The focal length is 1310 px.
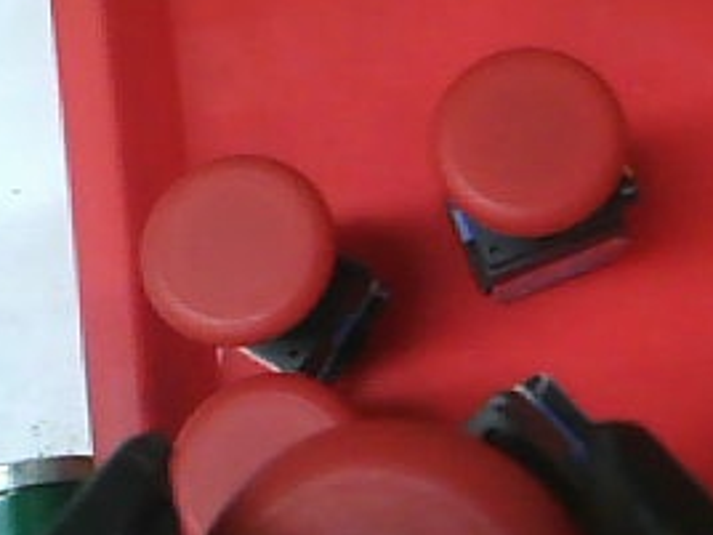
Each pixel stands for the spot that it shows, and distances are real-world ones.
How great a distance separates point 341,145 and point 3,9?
0.351 ft

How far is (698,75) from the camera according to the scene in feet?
1.065

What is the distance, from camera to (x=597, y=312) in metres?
0.313

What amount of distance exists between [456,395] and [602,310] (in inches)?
1.59

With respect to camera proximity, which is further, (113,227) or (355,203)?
(355,203)

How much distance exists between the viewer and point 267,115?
338mm

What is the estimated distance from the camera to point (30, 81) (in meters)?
0.356

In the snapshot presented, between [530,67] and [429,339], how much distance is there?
0.086 m

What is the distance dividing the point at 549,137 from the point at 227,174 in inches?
2.47

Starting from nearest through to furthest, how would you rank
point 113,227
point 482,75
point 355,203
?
point 482,75 → point 113,227 → point 355,203

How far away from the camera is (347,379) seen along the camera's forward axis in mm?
316

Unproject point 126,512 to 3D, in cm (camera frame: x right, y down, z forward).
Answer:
(-1.7, 1.8, 9.8)

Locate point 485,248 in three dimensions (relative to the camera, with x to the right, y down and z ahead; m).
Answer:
(0.028, -0.004, 0.283)

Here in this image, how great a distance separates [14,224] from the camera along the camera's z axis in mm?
345

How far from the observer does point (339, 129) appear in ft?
1.096

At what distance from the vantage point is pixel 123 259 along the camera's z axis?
0.990ft

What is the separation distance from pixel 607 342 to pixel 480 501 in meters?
0.213

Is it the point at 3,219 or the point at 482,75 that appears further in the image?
the point at 3,219

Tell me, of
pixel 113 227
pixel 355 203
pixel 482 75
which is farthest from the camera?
pixel 355 203

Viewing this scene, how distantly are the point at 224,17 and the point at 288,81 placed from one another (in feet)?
0.087

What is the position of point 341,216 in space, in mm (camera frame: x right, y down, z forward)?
(-4, -13, 327)

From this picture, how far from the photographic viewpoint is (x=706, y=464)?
30.0 cm
